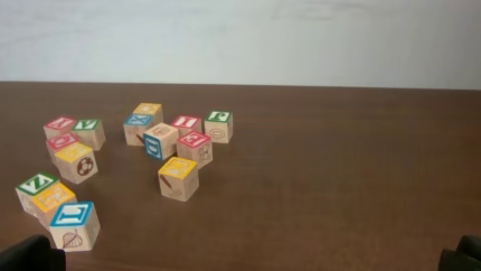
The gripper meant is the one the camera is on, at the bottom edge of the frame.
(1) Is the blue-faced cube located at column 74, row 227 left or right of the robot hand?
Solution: left
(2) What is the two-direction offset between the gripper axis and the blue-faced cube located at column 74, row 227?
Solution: left: 133 millimeters and down: 133 millimeters
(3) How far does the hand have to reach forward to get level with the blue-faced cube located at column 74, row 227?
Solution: 167 millimeters
